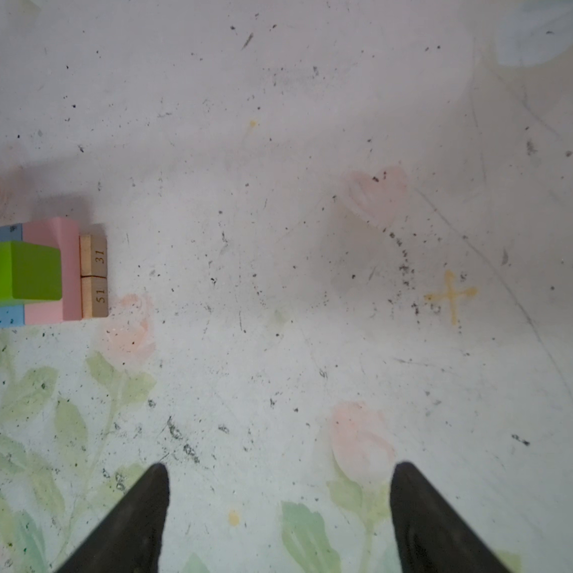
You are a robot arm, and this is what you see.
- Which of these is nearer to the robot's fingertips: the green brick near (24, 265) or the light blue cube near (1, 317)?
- the green brick
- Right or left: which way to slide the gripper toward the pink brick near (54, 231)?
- left
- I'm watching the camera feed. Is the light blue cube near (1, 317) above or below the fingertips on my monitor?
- above
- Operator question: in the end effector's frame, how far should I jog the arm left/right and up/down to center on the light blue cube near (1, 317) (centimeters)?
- left by 17 cm, down by 2 cm
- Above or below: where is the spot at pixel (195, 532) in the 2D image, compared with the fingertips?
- below
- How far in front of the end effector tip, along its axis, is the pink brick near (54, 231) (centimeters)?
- approximately 14 cm
